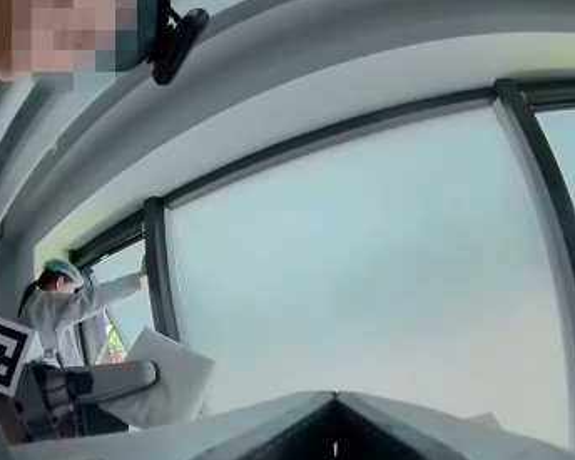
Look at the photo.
Find the depth of pixel column 132, row 154.
A. 2052 mm
B. 971 mm
B.
What's the distance to pixel column 437, row 370 from the camera position?
A. 478 mm
B. 713 mm
B.
Need depth of pixel column 201, row 91 from the camera.
A. 1570 mm
B. 2762 mm
C. 893 mm
D. 507 mm
C.
Where along the depth axis is pixel column 468, row 178, counting from the camera?
A. 3006 mm
B. 1257 mm
C. 1944 mm
D. 813 mm
D.
Can you tell how far pixel column 532, row 178 is from the camera?
A. 681 mm
B. 1278 mm
A.
So how far away from us is pixel column 288, row 144 in this picture?
A. 1038 mm
B. 1486 mm
A.
